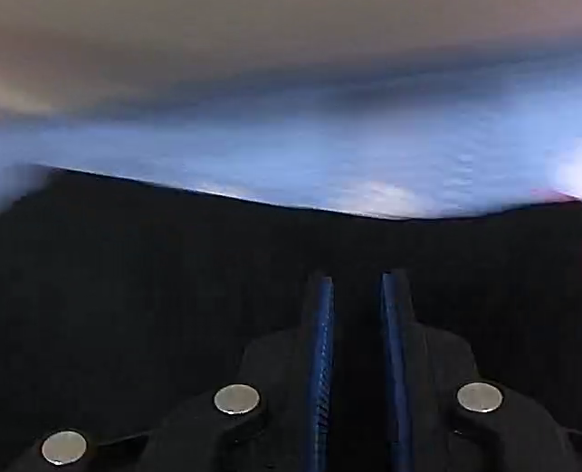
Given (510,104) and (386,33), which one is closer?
(386,33)

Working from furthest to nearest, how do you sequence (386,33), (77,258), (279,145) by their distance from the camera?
(279,145), (77,258), (386,33)

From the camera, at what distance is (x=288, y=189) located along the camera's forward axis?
278 mm

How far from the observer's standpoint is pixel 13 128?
40.7cm

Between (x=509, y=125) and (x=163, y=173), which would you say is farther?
(x=163, y=173)

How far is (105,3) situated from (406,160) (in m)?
0.150

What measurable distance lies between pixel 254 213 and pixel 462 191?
0.295ft

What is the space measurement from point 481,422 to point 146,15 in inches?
7.11

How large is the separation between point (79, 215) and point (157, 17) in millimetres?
101

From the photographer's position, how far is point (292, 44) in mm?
201

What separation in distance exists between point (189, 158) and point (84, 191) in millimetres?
82

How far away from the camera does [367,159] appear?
26.6cm

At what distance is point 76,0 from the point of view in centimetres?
18.6

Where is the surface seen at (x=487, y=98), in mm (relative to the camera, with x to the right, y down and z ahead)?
(93, -65, 249)

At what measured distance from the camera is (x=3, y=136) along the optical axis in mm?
432

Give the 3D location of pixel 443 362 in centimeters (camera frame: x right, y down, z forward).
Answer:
(2.5, 2.2, 9.1)

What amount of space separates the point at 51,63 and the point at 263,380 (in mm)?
229

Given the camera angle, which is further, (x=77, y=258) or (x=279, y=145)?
(x=279, y=145)

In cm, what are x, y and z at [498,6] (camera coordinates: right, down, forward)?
(6.4, -7.1, 15.6)

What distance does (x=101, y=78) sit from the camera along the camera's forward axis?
0.879 feet

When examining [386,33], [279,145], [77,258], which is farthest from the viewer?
[279,145]

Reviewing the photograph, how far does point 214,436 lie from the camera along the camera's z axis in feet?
0.249

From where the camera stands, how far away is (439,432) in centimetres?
7.7
